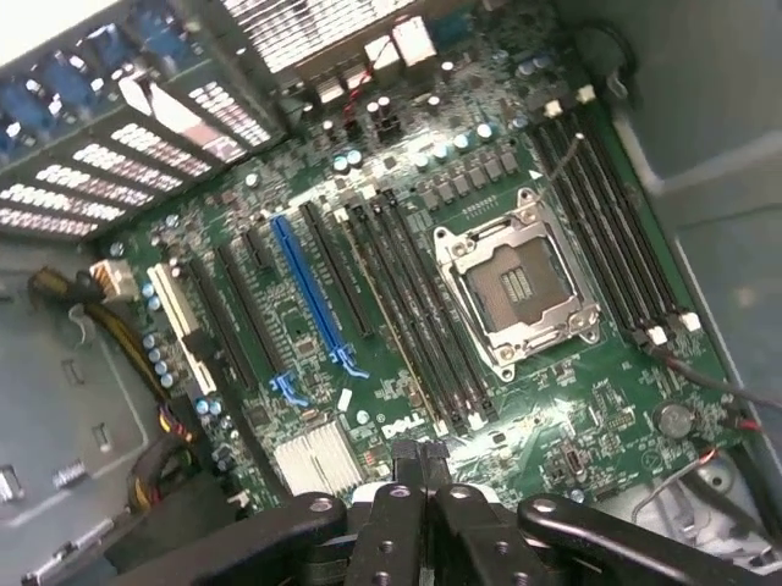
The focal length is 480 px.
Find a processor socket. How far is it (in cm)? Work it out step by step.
Location: (511, 274)
Endpoints: (488, 222), (546, 348)
Apparent span = √((546 − 488)² + (348 − 222)²) = 139 px
True span ≈ 8.4 cm
Depth = focal length × true span / apparent span = 480 × 8.4 / 139 = 29.0 cm
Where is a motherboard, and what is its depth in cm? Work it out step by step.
Location: (441, 265)
Endpoints: (195, 407), (646, 200)
Apparent span = √((646 − 195)² + (407 − 200)²) = 496 px
True span ≈ 30.6 cm
Depth = focal length × true span / apparent span = 480 × 30.6 / 496 = 29.6 cm
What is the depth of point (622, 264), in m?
0.288
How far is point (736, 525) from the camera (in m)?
0.306
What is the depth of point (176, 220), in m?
0.308
